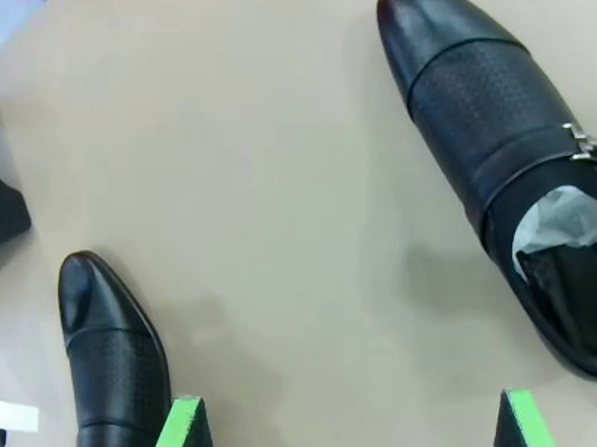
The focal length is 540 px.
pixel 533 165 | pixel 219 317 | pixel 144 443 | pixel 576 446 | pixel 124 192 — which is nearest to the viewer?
pixel 533 165

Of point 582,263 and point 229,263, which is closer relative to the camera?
point 582,263

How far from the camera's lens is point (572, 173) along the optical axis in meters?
0.232

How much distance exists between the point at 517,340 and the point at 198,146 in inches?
10.60

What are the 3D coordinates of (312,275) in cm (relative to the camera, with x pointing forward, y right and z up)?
(37.5, 1.0, -3.6)

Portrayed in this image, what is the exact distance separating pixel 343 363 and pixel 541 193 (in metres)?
0.196

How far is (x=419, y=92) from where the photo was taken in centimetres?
30.5

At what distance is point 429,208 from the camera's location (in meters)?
0.345

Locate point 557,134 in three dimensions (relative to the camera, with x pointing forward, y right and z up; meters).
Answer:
(0.245, 0.128, 0.046)

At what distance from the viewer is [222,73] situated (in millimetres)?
395

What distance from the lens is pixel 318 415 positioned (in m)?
0.378

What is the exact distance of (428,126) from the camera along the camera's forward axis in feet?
0.996

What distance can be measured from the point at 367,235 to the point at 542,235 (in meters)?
0.130

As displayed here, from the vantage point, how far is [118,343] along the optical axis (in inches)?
15.37

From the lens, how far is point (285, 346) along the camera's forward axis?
1.262 feet

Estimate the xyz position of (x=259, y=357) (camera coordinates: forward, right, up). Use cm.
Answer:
(39.3, -3.0, -9.9)

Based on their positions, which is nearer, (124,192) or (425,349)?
(425,349)

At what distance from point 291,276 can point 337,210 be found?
2.30 inches

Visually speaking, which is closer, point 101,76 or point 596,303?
point 596,303

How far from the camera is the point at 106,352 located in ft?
1.271

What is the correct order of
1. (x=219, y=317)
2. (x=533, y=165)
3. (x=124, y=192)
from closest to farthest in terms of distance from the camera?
(x=533, y=165) → (x=219, y=317) → (x=124, y=192)

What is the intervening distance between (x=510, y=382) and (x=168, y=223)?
279mm

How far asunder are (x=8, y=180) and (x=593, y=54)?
51.6cm
